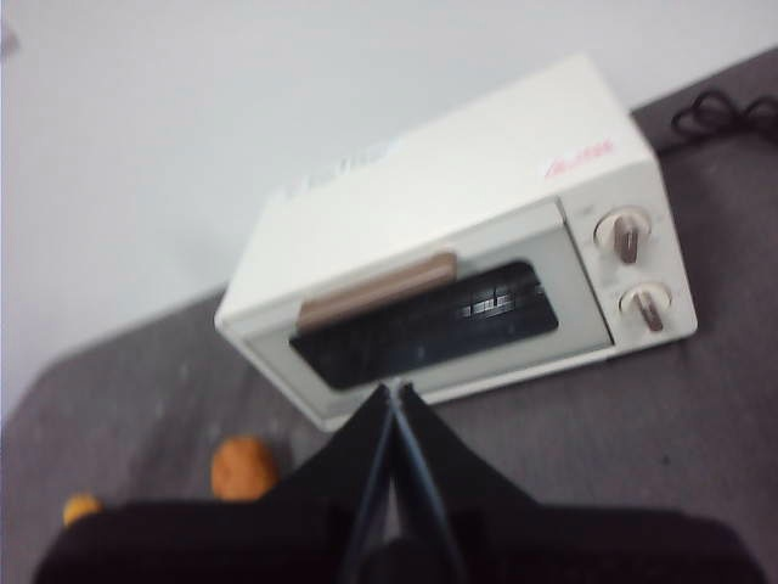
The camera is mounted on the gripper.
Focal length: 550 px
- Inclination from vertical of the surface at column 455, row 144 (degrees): 89°
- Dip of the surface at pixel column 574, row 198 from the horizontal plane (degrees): 89°
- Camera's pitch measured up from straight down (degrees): 55°
